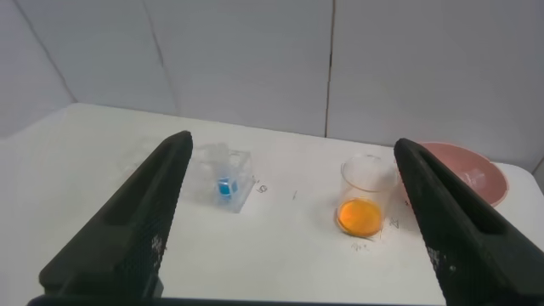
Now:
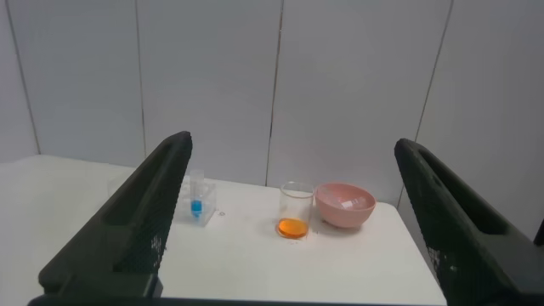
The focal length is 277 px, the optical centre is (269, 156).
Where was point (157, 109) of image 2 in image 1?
[174, 41]
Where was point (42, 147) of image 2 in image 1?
[76, 95]
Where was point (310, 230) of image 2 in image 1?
[387, 223]
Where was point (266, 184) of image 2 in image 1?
[326, 134]
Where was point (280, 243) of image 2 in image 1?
[340, 244]
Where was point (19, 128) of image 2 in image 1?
[45, 78]
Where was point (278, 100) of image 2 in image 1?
[342, 11]
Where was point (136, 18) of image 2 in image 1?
out of view
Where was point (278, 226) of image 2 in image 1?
[339, 216]
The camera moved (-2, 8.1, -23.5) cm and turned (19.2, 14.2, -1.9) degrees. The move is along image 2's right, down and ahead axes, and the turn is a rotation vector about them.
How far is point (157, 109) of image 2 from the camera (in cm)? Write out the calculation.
In image 1: (174, 41)
Lens distortion: small
Without the rotation = (174, 41) rotated by (-19.2, -14.2, 1.9) degrees = (103, 129)
Parallax in x = 103 − 157 = -54 px
Pixels from centre = 103 − 269 = -166 px
Depth = (focal length × move right − pixels from centre × move ahead) ÷ parallax = (277 × (-2) − (-166) × (-23.5)) ÷ (-54) = (-554 − 3901) ÷ (-54) = -4455 ÷ (-54) = 82.5 cm
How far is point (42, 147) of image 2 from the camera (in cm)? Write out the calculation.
In image 1: (76, 95)
Lens distortion: small
Without the rotation = (76, 95) rotated by (-19.2, -14.2, 1.9) degrees = (-42, 177)
Parallax in x = -42 − 42 = -84 px
Pixels from centre = -42 − 269 = -311 px
Depth = (focal length × move right − pixels from centre × move ahead) ÷ parallax = (277 × (-2) − (-311) × (-23.5)) ÷ (-84) = (-554 − 7308.5) ÷ (-84) = -7862.5 ÷ (-84) = 93.6 cm
